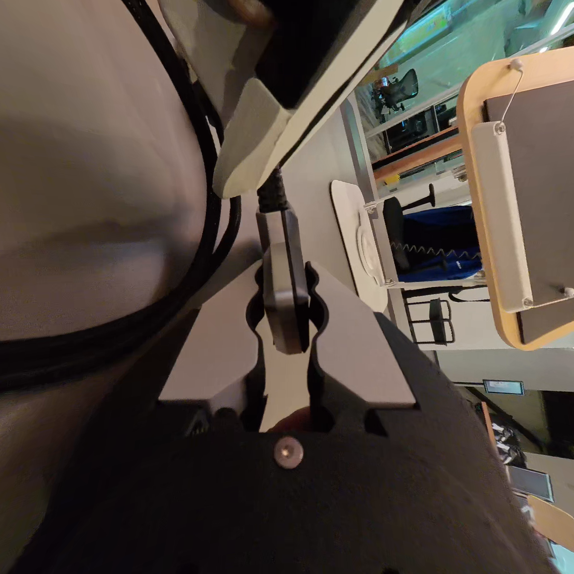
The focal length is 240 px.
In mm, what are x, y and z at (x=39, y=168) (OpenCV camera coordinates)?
(-88, -42, 86)

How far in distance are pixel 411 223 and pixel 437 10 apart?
15.345ft

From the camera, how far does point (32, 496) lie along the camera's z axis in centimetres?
7.1

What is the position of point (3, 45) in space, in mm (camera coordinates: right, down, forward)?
(-98, -84, 83)

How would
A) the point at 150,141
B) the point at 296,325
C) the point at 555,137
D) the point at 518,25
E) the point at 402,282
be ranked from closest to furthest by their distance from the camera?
the point at 296,325
the point at 150,141
the point at 555,137
the point at 402,282
the point at 518,25

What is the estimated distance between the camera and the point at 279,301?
0.09 metres

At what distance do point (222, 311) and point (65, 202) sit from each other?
71 mm

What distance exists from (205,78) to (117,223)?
6.6 cm

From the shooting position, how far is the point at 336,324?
0.288 ft

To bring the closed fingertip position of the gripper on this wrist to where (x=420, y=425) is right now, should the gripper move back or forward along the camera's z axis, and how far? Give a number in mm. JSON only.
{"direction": "back", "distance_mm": 94}

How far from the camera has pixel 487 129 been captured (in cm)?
25.0

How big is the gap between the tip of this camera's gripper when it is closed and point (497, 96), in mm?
315

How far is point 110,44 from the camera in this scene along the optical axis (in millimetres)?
114

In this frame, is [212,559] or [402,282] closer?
[212,559]

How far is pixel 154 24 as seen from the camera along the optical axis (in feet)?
0.33

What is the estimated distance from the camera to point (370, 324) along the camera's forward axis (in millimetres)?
88

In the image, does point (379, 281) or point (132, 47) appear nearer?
point (132, 47)

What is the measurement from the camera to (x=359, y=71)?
0.09 meters

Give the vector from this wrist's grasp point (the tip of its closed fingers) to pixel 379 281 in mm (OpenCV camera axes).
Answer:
(164, 6, 275)

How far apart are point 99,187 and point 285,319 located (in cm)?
9.5

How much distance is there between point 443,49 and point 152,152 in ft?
21.51

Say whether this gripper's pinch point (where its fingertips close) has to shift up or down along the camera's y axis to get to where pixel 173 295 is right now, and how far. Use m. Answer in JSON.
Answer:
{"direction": "down", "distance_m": 0.019}

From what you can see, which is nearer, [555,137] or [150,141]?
[150,141]

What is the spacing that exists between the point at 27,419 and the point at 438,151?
9.558 feet

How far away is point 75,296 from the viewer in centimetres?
8.8

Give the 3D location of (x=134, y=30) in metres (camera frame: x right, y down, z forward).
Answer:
(-0.080, -0.135, 0.126)

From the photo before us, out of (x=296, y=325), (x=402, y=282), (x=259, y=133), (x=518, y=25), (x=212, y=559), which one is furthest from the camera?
(x=518, y=25)
